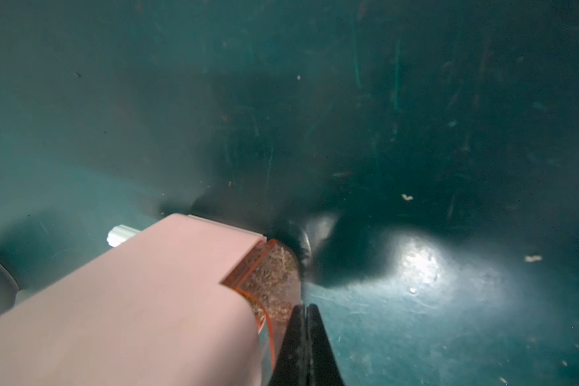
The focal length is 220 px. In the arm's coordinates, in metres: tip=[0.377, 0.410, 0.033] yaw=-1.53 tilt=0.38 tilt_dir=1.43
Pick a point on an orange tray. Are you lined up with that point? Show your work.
Orange tray: at (270, 272)
Spot straight below the gripper: (309, 294)
Error right in the image ≈ -0.012 m
Error up in the image ≈ 0.021 m
Image right, in the arm's axes = (cos(yaw), sin(yaw)) = (cos(-1.53), sin(-1.53)) = (0.041, -0.999)
Image up, in the arm's axes = (-sin(yaw), cos(yaw)) = (0.999, 0.041)
Move = error right × image right + error up × image up = -0.012 × (0.041, -0.999) + 0.021 × (0.999, 0.041) = (0.020, 0.013) m
Target = tip + move = (0.377, 0.410) + (0.020, 0.013) = (0.397, 0.423) m
Distance to move = √(0.020² + 0.013²) = 0.024 m
Lined up (within 0.02 m)? 0.024 ≥ 0.02, so no
